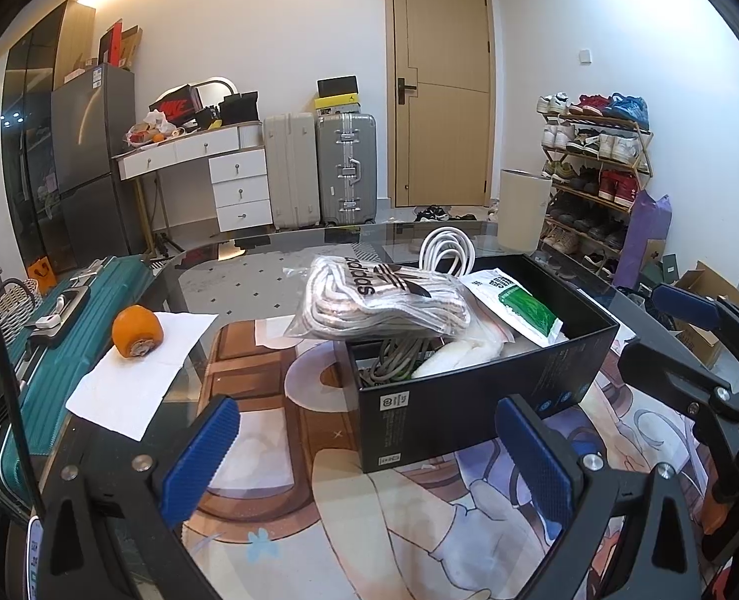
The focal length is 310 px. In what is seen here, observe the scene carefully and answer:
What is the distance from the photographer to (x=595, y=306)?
6.87 inches

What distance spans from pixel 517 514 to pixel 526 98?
100.51 inches

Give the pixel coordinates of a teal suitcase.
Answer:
(46,354)

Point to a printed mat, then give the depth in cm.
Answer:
[420,525], 12.7 cm

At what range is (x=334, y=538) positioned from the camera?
12.1cm

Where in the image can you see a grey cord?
(395, 361)

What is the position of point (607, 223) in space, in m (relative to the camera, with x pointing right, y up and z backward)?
(1.244, 0.409, -1.213)

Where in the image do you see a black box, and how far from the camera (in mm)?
(464, 404), 143 mm

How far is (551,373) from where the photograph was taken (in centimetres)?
15.2

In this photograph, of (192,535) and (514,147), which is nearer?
(192,535)

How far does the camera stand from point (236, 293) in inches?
13.69

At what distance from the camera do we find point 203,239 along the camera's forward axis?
6.066 feet

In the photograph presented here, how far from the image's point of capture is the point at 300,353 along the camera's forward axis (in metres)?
0.25

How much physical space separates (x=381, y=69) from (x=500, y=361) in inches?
93.28

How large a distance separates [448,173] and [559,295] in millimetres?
2406

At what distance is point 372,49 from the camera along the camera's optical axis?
1.67 metres

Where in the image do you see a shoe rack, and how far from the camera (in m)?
[594,175], 1.208 m

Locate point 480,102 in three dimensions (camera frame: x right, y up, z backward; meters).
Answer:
(0.914, 1.637, -2.022)

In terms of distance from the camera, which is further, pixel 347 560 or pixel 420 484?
pixel 420 484

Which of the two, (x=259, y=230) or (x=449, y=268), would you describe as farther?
(x=259, y=230)

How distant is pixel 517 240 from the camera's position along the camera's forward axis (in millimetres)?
430

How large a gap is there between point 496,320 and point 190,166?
2.30 m

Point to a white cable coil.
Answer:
(446,250)
